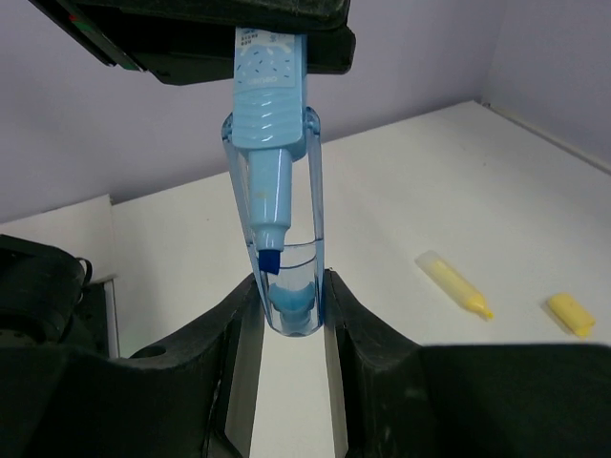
The range from the camera to pixel <549, 192> is 52.3 cm.
The 3D distance between the highlighter located at <272, 95> and pixel <7, 238> comes to 30.9 cm.
Relative to the camera, pixel <7, 238> is deeper than the highlighter located at <272, 95> by 20.0 cm.
